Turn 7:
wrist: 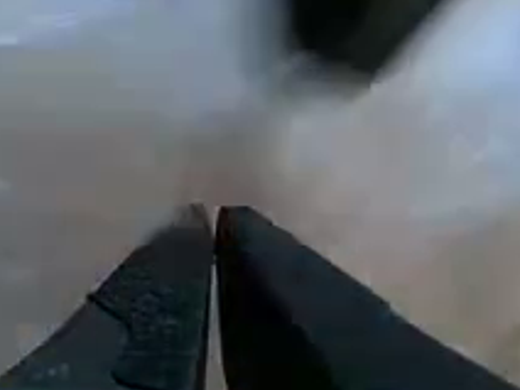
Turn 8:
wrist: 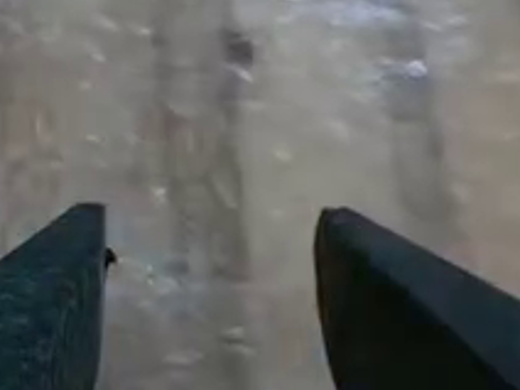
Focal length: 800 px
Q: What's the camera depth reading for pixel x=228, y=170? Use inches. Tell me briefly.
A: The camera's distance to pixel x=228, y=170 comes out to 5.5 inches.
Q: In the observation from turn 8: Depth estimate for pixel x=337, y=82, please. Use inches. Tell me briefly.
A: Judging by eye, pixel x=337, y=82 is 5.7 inches from the camera.
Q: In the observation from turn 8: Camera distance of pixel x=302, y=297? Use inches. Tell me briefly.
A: The camera depth at pixel x=302, y=297 is 5.3 inches.
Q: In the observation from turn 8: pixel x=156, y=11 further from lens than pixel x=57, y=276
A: Yes.
